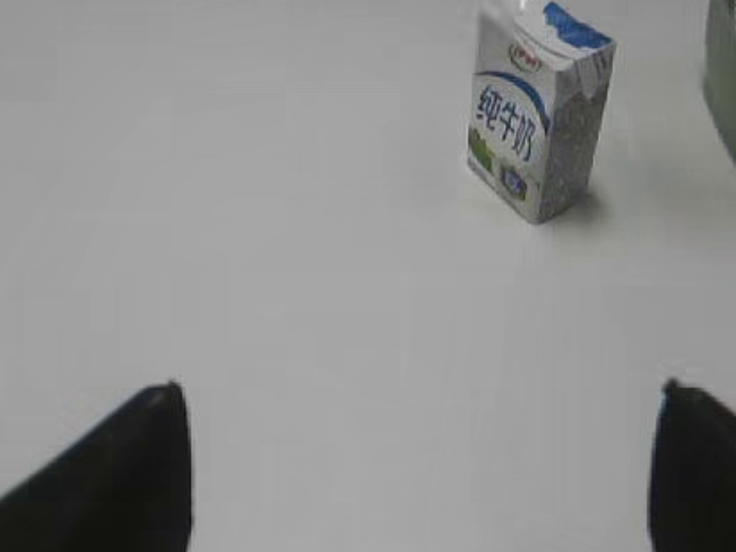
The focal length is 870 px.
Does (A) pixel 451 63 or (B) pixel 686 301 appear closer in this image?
(B) pixel 686 301

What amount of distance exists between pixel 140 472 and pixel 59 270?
40.5 centimetres

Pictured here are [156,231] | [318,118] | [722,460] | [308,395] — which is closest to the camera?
[722,460]

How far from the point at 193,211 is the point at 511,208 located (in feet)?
0.600

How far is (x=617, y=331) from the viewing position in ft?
1.433

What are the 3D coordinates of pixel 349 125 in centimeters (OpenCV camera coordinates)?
(-1.2, -9.6, 55.6)

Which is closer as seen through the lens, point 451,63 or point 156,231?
point 156,231

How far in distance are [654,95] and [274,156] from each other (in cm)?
25.2

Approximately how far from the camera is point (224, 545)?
14.62 inches

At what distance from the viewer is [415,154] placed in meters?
0.533

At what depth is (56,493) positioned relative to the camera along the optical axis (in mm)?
91

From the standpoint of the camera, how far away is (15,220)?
1.670 ft

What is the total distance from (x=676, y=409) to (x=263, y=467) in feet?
0.999

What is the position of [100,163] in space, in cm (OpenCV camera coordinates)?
(-16.3, -6.9, 54.0)

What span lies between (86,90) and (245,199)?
16.3 cm

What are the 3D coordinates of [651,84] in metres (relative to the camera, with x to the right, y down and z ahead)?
(0.189, -0.127, 0.572)

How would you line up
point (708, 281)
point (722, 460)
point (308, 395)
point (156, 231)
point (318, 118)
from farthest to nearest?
point (318, 118)
point (156, 231)
point (708, 281)
point (308, 395)
point (722, 460)

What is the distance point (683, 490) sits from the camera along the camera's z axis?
0.108m

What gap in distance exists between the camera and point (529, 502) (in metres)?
0.377

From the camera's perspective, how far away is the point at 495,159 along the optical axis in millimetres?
487

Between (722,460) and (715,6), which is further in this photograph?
(715,6)

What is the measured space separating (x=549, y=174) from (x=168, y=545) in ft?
1.239

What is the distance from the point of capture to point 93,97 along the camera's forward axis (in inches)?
23.06
